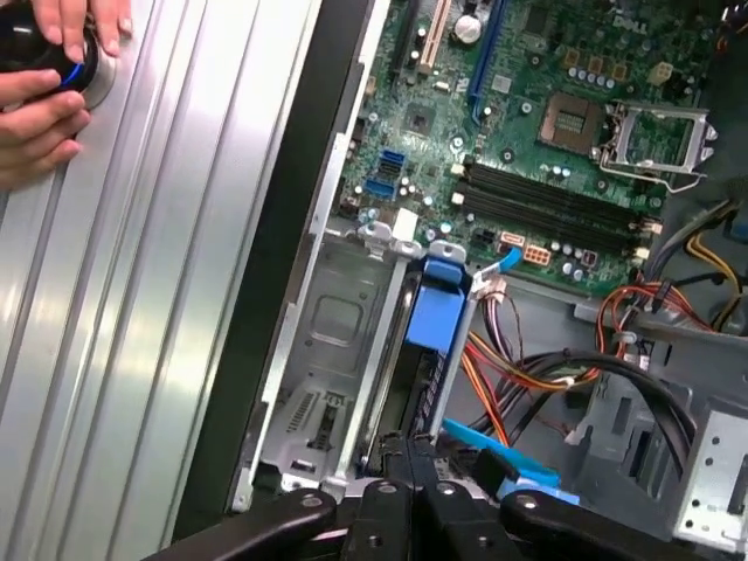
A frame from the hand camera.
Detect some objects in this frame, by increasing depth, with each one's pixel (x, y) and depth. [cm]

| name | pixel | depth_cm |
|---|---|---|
| metal drive bracket | [712, 512] | 20.8 |
| black cable bundle | [678, 428] | 25.1 |
| green motherboard | [482, 120] | 34.6 |

